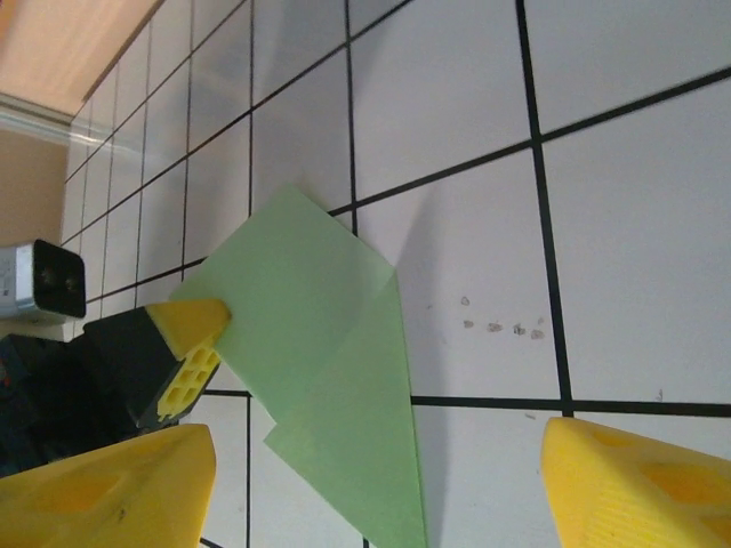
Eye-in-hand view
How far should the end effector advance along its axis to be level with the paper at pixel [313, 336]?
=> 0.129 m.
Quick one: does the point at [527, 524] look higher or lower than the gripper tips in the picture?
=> Lower.
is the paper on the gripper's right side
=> No.
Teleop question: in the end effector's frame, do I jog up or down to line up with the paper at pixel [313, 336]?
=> Down.
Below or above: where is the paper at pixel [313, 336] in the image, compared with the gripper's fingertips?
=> Above.
